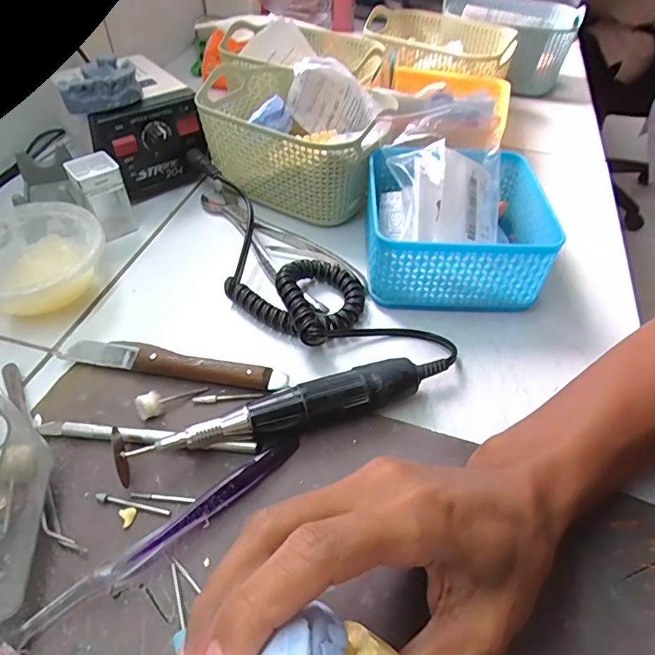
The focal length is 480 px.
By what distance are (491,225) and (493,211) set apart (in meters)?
0.016

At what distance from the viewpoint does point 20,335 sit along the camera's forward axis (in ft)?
1.128

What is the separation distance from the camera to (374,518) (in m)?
0.156

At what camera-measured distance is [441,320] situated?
0.355 m

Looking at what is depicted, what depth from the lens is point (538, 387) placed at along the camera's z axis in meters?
0.320

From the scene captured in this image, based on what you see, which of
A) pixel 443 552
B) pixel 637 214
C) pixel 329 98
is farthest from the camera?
pixel 637 214

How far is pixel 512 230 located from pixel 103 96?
35.4cm

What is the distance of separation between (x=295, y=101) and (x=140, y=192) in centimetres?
17.5

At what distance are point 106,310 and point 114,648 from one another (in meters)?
0.222

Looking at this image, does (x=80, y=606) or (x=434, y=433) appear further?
(x=434, y=433)

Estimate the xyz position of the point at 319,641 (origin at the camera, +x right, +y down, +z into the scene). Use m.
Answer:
(-0.002, 0.090, 0.138)

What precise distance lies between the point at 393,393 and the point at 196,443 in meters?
0.117

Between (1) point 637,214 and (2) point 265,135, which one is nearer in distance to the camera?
(2) point 265,135

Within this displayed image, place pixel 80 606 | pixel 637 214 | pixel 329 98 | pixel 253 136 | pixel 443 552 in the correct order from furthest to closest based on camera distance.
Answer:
pixel 637 214 > pixel 329 98 > pixel 253 136 > pixel 80 606 > pixel 443 552

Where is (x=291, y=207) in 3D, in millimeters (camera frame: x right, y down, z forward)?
(-32, -106, 426)

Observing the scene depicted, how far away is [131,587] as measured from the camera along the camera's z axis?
0.231 m

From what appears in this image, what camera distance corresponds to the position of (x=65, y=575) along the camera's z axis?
236mm

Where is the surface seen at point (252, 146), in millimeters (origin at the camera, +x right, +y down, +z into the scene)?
(-62, -150, 398)

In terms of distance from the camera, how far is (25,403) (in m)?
0.299

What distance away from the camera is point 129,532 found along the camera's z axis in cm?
24.9

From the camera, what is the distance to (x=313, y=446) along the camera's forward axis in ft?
0.935

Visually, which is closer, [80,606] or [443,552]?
[443,552]

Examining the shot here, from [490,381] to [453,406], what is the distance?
1.43 inches
